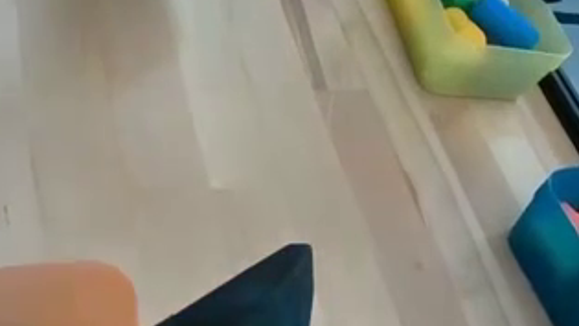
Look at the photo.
How far into the scene is point x=535, y=175, counting from the camera?
1) 475 mm 2) 2615 mm 3) 839 mm 4) 1481 mm
Answer:
1) 475 mm
Quick check: how far is point x=535, y=175 from the teal bin at x=574, y=297?
1) 94 mm 2) 134 mm
Answer:
2) 134 mm
Estimate the camera's range to the teal bin at x=574, y=297.
1) 1032 mm 2) 220 mm 3) 616 mm 4) 368 mm
Answer:
4) 368 mm
Where along the depth axis is point x=68, y=236, counting from the camera?
1) 161 mm 2) 342 mm
Answer:
2) 342 mm
